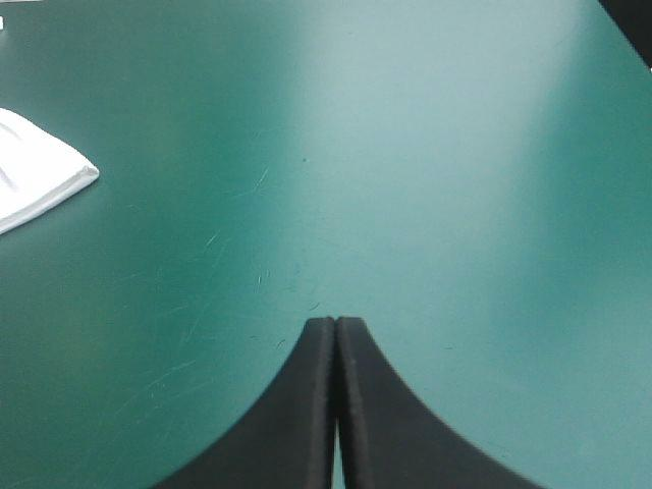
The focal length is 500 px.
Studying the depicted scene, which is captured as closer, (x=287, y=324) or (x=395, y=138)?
(x=287, y=324)

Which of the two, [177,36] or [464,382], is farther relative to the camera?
[177,36]

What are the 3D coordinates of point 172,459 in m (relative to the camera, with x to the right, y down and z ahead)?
(-0.081, 0.127, 0.271)

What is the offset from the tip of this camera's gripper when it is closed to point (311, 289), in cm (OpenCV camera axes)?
(-1.1, 1.5, 22.4)

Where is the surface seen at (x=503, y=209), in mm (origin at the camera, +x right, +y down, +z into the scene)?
(139, -9, 393)

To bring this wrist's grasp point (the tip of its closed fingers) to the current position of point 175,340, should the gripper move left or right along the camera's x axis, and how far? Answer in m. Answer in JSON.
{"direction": "left", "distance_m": 0.097}

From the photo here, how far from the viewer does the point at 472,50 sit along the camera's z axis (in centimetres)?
57.4

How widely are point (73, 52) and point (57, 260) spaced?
350 mm

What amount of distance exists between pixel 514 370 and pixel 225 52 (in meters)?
0.477

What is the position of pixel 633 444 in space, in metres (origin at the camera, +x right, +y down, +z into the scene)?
(0.162, 0.118, 0.267)

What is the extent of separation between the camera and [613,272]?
0.347 meters

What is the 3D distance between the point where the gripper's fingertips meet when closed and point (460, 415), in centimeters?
19.1

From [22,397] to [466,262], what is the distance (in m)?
0.294

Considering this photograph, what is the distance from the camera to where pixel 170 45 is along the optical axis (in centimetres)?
62.1

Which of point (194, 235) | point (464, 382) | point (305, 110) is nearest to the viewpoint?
point (464, 382)

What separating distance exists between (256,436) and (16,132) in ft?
1.705

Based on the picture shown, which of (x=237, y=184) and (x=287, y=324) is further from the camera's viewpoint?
(x=237, y=184)

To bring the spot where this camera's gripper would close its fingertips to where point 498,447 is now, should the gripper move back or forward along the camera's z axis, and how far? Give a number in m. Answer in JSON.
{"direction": "forward", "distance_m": 0.146}

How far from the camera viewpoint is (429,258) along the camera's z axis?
1.188 ft

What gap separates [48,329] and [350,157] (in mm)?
268

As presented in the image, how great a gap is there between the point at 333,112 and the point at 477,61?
7.17 inches

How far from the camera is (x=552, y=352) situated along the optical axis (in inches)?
12.06

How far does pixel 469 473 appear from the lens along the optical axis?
61 mm

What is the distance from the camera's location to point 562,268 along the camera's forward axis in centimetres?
35.1

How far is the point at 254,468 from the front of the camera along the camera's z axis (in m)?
0.063

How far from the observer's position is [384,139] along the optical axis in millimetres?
465

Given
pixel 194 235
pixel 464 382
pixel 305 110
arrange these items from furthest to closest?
pixel 305 110 → pixel 194 235 → pixel 464 382
